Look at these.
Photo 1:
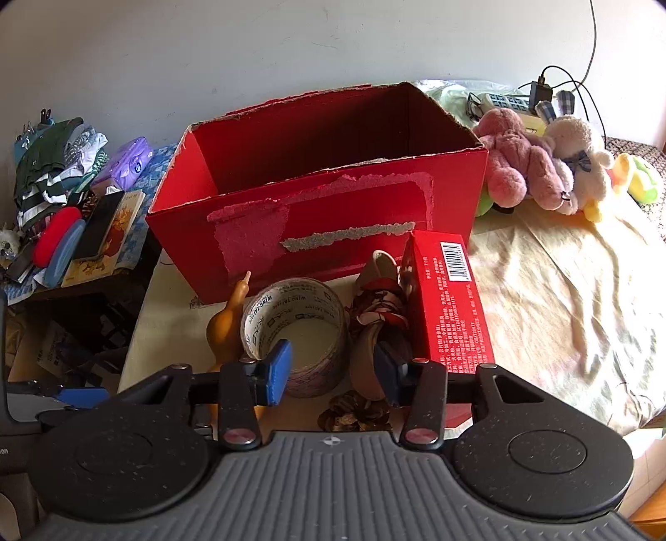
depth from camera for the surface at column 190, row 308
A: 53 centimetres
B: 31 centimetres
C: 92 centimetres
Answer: B
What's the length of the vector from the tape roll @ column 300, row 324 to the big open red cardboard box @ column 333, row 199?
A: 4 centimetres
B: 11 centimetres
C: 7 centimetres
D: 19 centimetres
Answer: B
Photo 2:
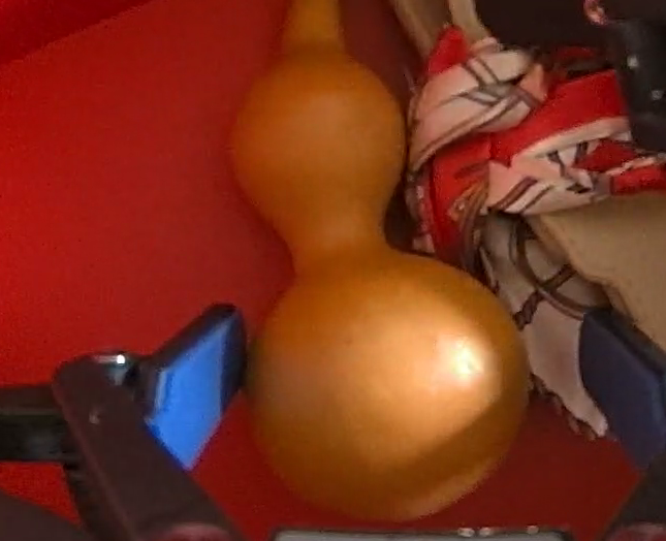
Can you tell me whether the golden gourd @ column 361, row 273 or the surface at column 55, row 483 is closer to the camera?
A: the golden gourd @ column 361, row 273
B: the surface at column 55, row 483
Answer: A
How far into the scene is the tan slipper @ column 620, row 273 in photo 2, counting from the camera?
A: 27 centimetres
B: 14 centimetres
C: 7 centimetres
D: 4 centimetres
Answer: B
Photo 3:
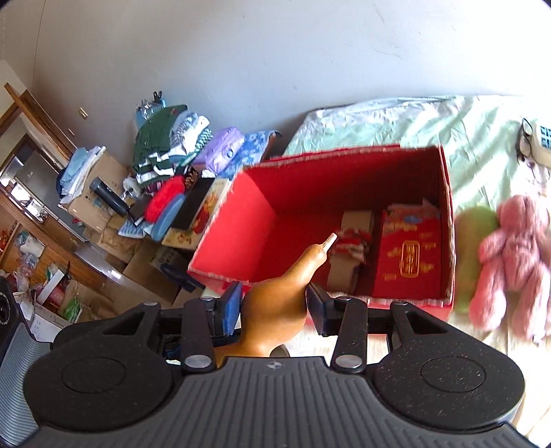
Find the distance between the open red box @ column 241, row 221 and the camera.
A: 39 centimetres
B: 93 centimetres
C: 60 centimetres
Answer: A
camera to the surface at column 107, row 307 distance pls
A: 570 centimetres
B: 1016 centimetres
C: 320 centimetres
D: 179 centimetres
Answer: D
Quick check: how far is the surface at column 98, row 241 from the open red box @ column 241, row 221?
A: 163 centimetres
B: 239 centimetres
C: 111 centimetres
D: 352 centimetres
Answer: C
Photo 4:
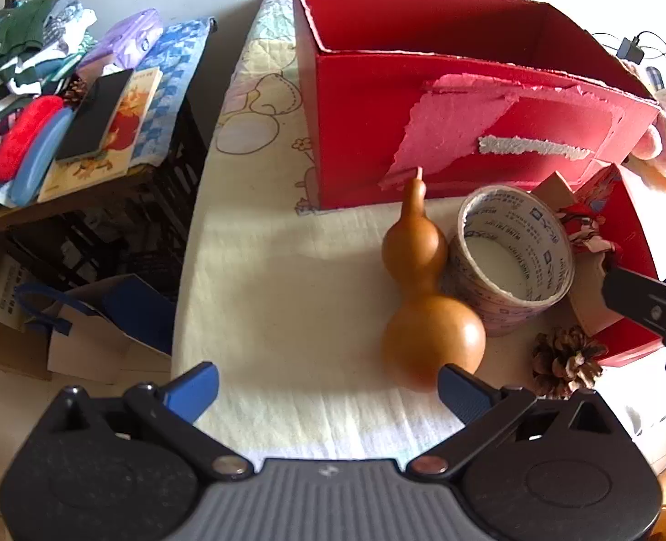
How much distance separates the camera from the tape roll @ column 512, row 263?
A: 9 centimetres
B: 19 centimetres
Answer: B
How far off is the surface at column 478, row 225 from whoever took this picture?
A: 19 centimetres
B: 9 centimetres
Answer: A
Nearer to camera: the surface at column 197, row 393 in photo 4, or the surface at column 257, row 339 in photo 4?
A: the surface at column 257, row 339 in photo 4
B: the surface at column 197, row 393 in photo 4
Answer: B
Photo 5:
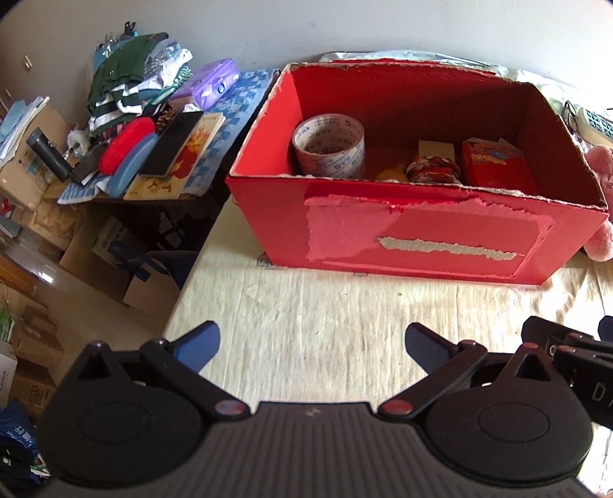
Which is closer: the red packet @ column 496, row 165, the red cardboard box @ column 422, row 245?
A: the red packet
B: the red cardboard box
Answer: B
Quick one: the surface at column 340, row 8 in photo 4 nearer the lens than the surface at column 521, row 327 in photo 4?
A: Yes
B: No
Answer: B
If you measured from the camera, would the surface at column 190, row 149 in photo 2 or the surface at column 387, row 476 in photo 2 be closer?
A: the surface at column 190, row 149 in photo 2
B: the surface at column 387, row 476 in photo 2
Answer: B
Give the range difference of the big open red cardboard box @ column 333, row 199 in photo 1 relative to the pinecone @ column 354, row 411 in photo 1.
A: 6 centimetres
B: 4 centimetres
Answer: B
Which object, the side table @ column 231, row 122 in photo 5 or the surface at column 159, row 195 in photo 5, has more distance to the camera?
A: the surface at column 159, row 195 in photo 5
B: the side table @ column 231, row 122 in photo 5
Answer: B
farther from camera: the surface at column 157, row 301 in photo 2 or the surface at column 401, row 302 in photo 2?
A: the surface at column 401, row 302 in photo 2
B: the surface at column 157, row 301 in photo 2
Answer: B
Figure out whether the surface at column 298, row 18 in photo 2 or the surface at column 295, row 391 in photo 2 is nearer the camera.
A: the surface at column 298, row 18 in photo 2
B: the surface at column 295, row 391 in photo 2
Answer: B
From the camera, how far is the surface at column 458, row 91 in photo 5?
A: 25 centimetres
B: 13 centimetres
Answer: A
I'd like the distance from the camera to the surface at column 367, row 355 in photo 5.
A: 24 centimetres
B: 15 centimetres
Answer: A
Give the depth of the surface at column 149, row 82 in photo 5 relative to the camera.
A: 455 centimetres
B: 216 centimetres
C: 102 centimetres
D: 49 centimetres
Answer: D
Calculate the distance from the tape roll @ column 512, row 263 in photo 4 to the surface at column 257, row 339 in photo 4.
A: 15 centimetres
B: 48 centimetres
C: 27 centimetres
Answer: A
